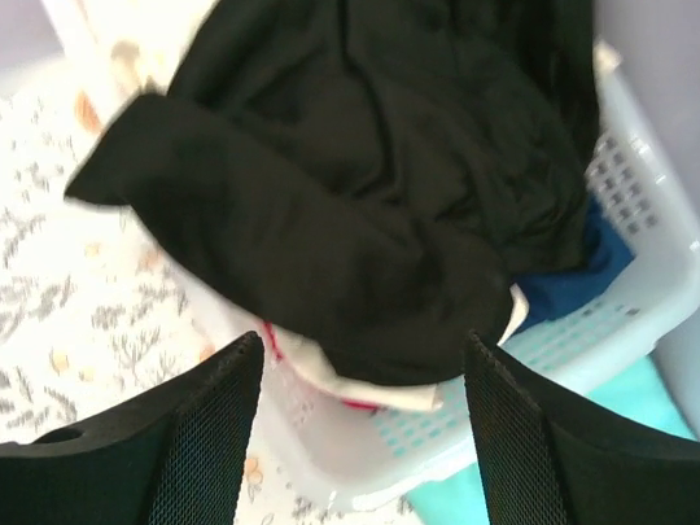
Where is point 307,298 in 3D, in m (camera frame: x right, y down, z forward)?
(-0.020, 0.018, 0.246)

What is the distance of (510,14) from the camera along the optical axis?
0.307 meters

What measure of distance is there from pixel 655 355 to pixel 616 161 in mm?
163

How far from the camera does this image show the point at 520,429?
0.306 feet

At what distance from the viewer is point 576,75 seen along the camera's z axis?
0.283 metres

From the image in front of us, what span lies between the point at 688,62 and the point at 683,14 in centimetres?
2.4

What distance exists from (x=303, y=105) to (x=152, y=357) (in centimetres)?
19.5

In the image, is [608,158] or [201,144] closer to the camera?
[201,144]

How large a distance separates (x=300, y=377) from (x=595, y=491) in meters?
0.241

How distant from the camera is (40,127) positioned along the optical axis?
14.12 inches

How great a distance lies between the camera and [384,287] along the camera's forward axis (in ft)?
0.820

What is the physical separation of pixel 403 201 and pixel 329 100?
66 mm

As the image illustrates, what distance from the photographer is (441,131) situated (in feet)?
0.920

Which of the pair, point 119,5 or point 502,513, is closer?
point 502,513

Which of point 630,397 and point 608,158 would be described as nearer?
point 608,158

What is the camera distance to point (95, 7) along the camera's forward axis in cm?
25.5

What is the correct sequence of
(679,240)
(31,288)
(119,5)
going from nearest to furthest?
1. (119,5)
2. (679,240)
3. (31,288)

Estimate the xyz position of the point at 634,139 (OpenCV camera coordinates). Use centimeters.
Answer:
(16.4, -7.1, 28.9)

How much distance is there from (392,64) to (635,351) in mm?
213

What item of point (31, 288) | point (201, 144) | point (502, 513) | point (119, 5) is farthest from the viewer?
point (31, 288)

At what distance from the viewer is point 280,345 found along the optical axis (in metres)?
0.278

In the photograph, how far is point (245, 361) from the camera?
12.9 centimetres

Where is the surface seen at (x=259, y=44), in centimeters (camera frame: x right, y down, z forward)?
(-4.8, -11.5, 27.4)
